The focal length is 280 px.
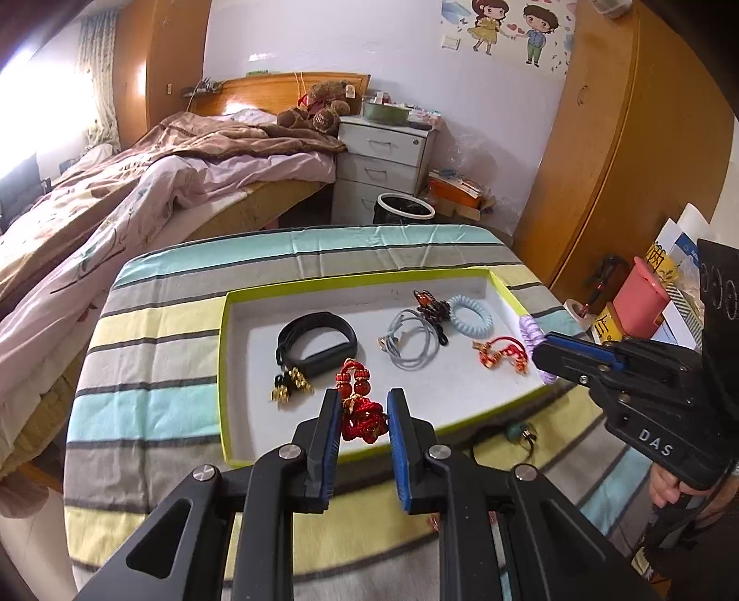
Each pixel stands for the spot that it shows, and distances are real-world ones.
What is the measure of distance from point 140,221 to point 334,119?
0.939m

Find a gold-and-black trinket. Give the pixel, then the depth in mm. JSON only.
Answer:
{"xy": [289, 386], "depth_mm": 192}

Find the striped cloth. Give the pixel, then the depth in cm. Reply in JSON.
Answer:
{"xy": [153, 333], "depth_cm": 21.4}

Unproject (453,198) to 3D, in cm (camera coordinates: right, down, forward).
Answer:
(43.8, -63.1, 128.7)

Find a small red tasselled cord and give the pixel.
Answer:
(501, 354)

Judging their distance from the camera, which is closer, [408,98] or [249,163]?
[249,163]

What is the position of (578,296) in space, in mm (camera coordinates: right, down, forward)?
(786, -103, 839)

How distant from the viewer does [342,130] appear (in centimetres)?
103.5

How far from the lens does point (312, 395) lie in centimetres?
20.1

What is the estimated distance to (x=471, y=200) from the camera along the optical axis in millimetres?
1296

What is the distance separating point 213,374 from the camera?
0.201 meters

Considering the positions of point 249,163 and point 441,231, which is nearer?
point 441,231

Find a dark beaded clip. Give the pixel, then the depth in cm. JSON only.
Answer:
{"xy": [430, 305], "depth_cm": 25.5}

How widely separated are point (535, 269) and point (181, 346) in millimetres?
1217

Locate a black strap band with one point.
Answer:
(319,345)

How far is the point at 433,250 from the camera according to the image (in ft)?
1.222

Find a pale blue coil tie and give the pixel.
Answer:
(471, 315)

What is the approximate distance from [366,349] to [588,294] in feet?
3.276

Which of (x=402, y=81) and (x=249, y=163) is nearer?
(x=249, y=163)

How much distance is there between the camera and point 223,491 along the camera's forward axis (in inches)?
2.50

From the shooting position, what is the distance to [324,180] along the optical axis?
3.583 ft

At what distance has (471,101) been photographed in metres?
1.103

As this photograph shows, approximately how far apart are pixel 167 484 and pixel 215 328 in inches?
5.68
